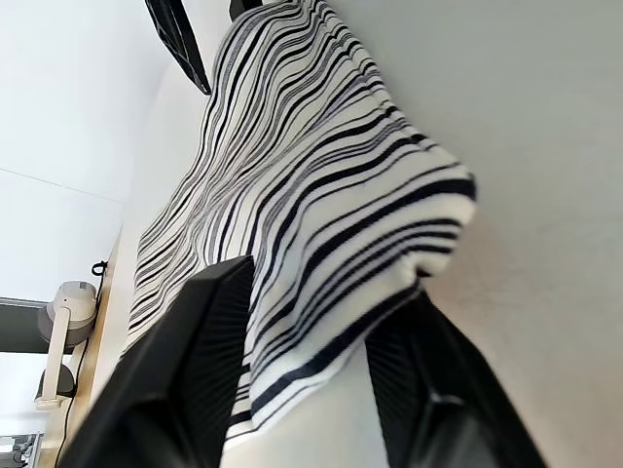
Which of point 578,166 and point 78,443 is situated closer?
point 78,443

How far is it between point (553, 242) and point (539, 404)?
39 millimetres

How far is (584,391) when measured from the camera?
0.063 metres

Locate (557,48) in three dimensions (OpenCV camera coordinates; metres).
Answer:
(0.071, -0.058, 0.084)

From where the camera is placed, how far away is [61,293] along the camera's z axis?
0.638 m

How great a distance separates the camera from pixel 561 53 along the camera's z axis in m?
0.083

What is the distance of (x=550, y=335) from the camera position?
7.0 cm

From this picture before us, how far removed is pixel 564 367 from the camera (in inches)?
2.61

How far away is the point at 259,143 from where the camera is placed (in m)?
0.182

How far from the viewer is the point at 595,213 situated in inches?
2.72

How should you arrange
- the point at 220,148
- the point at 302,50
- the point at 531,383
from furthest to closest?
the point at 220,148 → the point at 302,50 → the point at 531,383

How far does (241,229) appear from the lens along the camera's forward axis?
0.161 m

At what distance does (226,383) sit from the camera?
71 mm

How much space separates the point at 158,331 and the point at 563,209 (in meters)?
0.099

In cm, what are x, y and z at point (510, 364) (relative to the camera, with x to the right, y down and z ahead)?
(4.9, 2.8, 7.4)

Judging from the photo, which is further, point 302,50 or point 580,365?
point 302,50

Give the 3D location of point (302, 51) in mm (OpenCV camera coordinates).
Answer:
(-6, -117, 174)

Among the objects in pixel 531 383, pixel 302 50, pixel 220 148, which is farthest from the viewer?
pixel 220 148

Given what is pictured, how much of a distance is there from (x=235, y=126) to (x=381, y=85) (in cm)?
12.4

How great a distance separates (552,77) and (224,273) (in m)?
0.107

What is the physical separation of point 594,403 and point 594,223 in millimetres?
40

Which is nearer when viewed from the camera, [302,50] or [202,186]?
[302,50]

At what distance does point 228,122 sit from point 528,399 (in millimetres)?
229
